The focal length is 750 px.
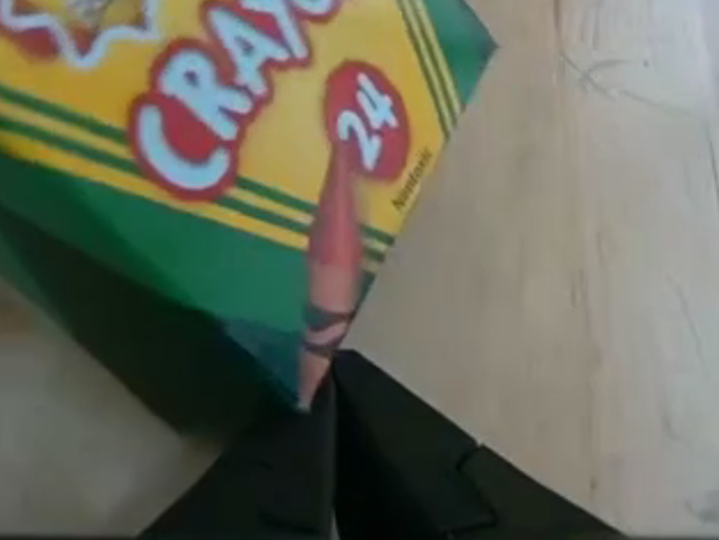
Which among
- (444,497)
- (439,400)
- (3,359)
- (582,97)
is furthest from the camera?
(582,97)

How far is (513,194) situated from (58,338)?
8.2 centimetres

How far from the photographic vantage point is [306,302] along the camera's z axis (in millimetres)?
85

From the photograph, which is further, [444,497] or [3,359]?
[3,359]

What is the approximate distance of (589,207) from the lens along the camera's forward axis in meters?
0.143

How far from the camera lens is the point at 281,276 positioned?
0.082 metres

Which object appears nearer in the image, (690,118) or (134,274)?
(134,274)

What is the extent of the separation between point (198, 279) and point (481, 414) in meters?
0.057

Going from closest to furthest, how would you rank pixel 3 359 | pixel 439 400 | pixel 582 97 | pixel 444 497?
1. pixel 444 497
2. pixel 3 359
3. pixel 439 400
4. pixel 582 97

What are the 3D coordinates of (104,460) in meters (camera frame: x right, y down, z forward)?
(-0.032, 0.024, 0.089)

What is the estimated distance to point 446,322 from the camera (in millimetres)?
120

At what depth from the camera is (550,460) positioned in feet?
0.388

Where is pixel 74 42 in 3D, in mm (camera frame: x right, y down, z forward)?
(-27, -22, 67)

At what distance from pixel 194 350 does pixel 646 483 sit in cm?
8.1

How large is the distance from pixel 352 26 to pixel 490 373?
57 millimetres

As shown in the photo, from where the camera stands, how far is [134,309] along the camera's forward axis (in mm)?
78

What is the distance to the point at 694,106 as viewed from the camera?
17.0cm

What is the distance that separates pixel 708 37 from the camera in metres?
0.184

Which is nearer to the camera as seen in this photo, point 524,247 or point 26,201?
point 26,201

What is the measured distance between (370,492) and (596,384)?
0.060m

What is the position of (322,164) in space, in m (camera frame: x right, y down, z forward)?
(-0.005, -0.012, 0.087)

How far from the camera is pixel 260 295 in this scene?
8.0cm
